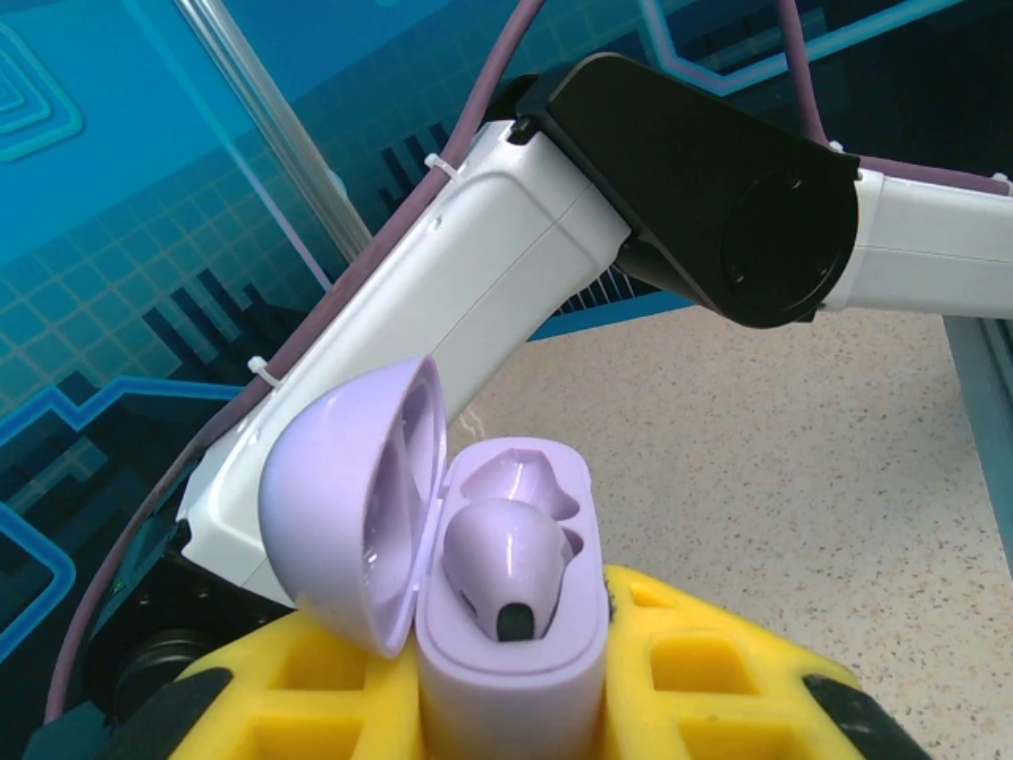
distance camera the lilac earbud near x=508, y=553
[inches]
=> approx. 2.3 inches
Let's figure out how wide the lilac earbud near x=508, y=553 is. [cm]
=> approx. 1.3 centimeters
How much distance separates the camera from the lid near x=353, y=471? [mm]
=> approx. 61 millimeters
